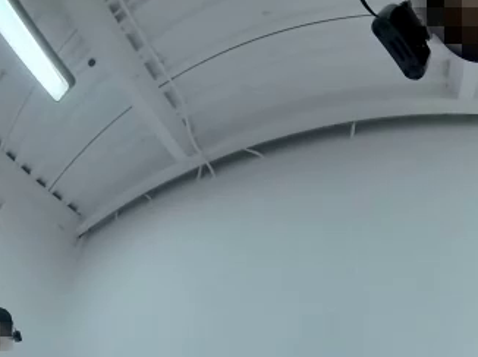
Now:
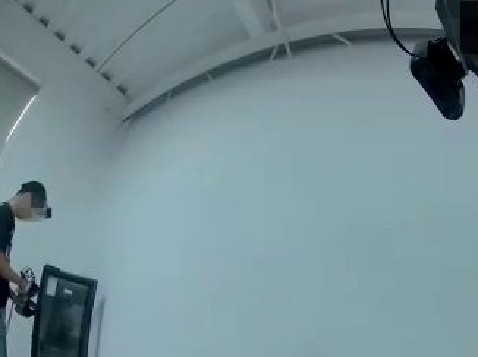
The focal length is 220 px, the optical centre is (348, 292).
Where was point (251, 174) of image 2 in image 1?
[192, 295]
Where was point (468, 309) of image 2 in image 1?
out of view
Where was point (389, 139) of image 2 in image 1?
[299, 243]
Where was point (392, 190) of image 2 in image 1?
[307, 296]
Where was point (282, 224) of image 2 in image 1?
[225, 342]
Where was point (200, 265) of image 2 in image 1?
out of view
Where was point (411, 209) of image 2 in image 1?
[325, 311]
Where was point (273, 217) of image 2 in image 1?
[216, 336]
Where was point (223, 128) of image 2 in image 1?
[162, 244]
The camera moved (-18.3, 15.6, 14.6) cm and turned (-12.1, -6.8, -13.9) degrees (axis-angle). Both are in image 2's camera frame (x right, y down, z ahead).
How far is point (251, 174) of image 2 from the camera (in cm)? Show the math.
Match in image 1: (192, 295)
Lens distortion: too large to triangulate
Depth by eye ≈ 86.5 cm
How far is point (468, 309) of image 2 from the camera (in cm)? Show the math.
Match in image 1: out of view, so can't triangulate
Depth by eye ≈ 57.7 cm
